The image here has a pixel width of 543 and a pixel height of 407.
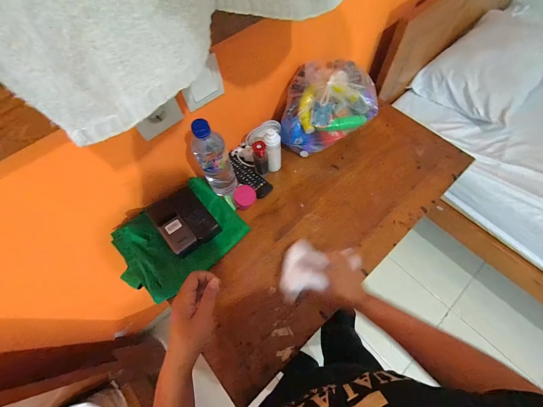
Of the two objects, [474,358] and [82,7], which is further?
[474,358]

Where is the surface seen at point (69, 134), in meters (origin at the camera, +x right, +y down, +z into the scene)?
(-0.167, -0.057, 0.198)

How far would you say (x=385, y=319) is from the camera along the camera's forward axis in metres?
0.42

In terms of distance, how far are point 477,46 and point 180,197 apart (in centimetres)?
113.1

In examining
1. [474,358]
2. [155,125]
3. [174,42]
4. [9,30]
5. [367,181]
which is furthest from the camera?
[367,181]

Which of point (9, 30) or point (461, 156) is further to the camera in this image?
point (461, 156)

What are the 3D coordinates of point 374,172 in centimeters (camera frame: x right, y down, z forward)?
(27.0, -8.1, 62.7)

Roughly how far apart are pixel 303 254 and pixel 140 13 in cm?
45.4

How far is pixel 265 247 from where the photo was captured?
0.56m

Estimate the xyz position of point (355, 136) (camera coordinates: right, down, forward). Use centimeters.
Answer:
(23.0, -18.2, 65.2)

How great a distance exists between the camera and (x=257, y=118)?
2.664ft

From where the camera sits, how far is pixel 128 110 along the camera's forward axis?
0.22 m

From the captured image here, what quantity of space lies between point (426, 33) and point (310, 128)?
2.449 feet

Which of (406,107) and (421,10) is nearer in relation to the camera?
(421,10)

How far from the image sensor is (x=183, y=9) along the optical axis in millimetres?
202

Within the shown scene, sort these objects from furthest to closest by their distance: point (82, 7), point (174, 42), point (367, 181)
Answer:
point (367, 181)
point (174, 42)
point (82, 7)

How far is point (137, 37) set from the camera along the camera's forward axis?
7.58 inches

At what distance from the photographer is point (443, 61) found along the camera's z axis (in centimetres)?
93.7

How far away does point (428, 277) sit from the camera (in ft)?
4.20

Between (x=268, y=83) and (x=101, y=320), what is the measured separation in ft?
3.25

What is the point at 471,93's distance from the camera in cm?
91.2

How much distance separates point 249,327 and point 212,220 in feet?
0.80

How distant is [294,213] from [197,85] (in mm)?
343
